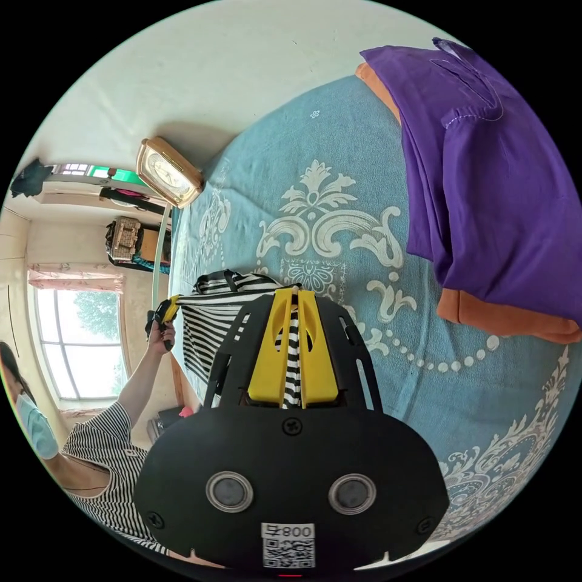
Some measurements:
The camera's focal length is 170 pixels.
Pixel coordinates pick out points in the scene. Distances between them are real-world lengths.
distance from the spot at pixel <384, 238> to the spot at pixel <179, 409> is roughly 531.2 centimetres
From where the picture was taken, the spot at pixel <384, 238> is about 19.5 centimetres away.
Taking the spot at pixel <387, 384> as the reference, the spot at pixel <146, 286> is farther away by 241.7 centimetres.
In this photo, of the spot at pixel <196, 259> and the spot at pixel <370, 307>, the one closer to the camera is the spot at pixel <370, 307>.
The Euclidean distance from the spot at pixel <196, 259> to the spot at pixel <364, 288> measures 66.7 centimetres.
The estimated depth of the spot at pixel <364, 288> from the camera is 21.6 centimetres.
